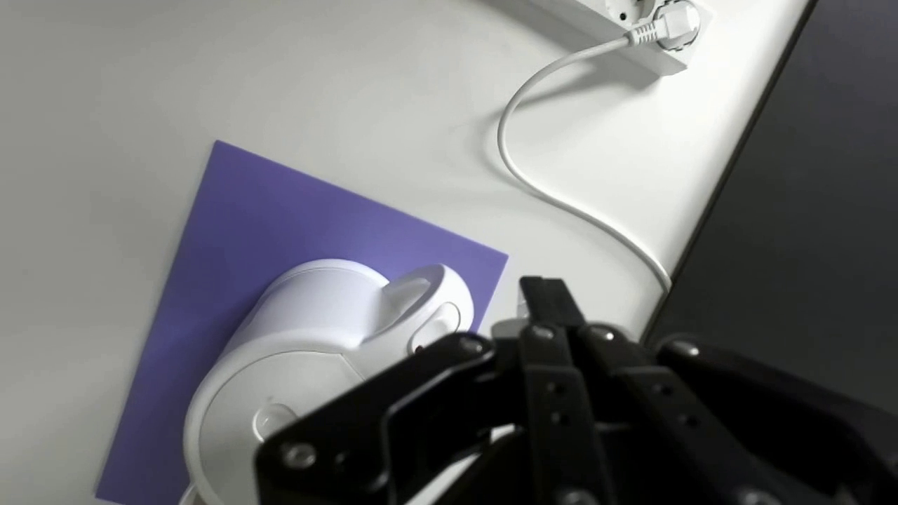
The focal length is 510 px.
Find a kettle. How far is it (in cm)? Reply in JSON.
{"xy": [280, 393], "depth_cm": 26.3}
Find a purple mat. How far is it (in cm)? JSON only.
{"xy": [238, 203], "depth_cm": 41.6}
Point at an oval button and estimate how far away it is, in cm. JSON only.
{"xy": [438, 322], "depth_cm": 28.3}
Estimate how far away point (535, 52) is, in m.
0.42
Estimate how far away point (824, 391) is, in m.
0.11
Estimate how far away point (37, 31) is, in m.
0.38
